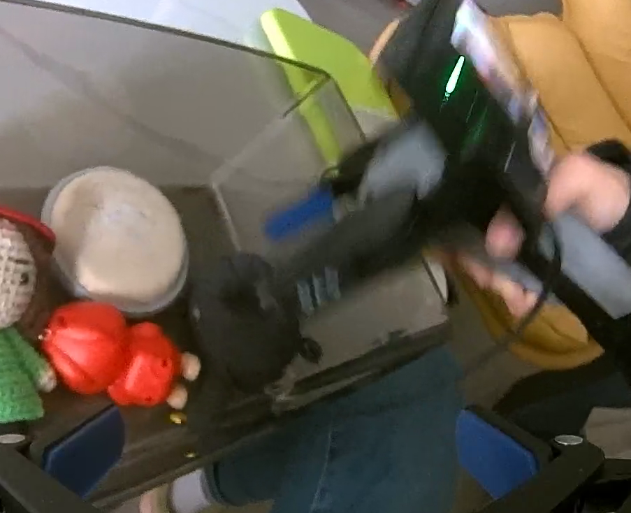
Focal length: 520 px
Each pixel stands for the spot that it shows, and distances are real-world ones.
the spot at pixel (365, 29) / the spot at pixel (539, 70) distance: 130.2 cm
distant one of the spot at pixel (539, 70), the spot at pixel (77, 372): the spot at pixel (539, 70)
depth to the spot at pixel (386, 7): 264.7 cm
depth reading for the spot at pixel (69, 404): 26.9 cm
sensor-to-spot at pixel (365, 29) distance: 224.8 cm
